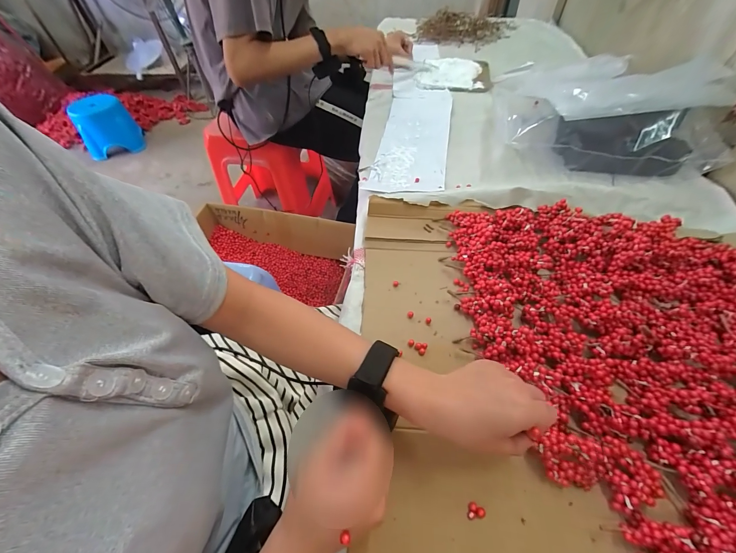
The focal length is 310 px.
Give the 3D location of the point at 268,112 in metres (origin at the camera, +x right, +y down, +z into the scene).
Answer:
(-0.277, -0.456, 0.858)

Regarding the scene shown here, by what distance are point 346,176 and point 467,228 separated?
1.052 metres

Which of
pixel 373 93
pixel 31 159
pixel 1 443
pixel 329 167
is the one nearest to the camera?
pixel 1 443

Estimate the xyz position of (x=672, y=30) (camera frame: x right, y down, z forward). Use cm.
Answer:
(62.8, -50.8, 63.8)

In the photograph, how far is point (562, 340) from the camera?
14.43 inches

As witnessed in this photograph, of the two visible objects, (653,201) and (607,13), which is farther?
(607,13)

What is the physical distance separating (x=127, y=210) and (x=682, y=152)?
0.799 meters

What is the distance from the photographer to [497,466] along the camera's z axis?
0.310m

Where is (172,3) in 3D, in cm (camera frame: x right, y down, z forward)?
(-111.5, -155.7, 176.5)

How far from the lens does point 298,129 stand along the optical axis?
3.044 feet

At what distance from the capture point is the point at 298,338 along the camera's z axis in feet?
0.916

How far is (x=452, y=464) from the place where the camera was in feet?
1.022

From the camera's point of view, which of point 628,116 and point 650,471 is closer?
point 650,471

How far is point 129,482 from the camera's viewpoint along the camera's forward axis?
6.19 inches

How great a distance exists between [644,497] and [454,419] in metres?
0.201

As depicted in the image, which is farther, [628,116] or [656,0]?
[656,0]

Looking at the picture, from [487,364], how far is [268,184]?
149.4 centimetres

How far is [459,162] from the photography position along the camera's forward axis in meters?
0.629

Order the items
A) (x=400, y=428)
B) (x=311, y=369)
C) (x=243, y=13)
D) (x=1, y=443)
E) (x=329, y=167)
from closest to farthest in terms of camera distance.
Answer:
(x=1, y=443) → (x=311, y=369) → (x=400, y=428) → (x=243, y=13) → (x=329, y=167)

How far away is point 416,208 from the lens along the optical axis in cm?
49.7

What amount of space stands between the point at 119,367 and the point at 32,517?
66mm

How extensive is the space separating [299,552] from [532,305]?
0.349m

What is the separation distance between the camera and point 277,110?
847 mm
